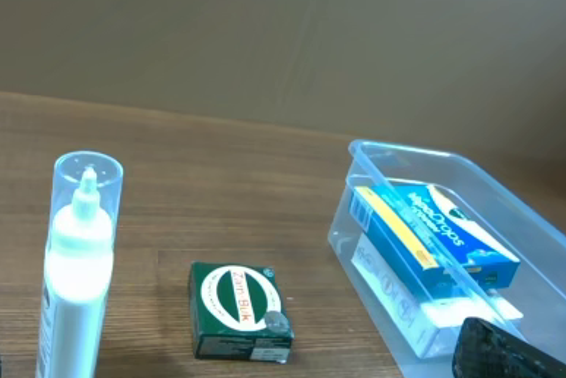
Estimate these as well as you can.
Would pulling the white bottle at <79, 242> to the left bring it closer to the centre of the photo?
Answer:
No
To protect a centred gripper from the white bottle at <79, 242>, on which side should a bumper pad go, right or left?
Answer:
Left
